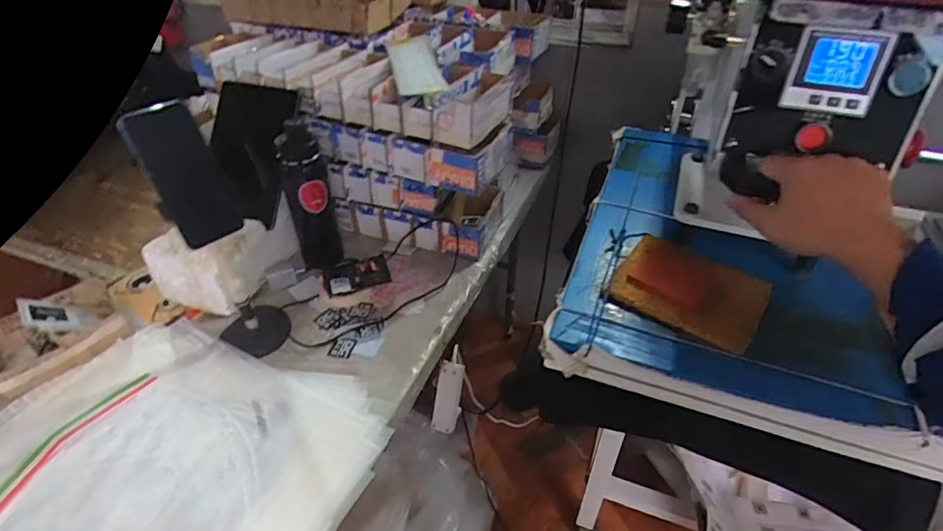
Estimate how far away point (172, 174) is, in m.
0.59
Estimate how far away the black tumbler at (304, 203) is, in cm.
88.4
